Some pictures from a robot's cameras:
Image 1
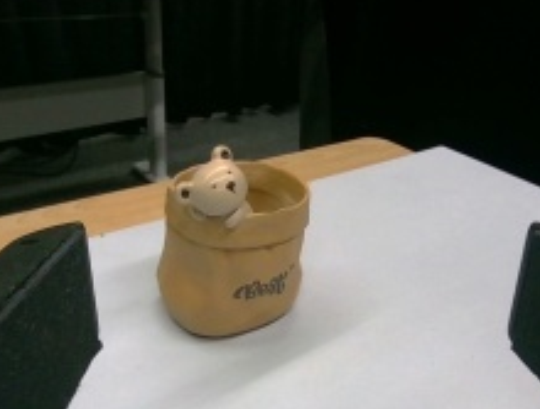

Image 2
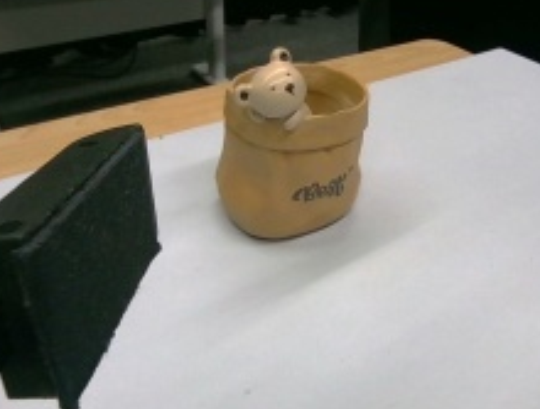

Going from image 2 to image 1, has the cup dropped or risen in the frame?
dropped
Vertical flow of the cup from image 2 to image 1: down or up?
down
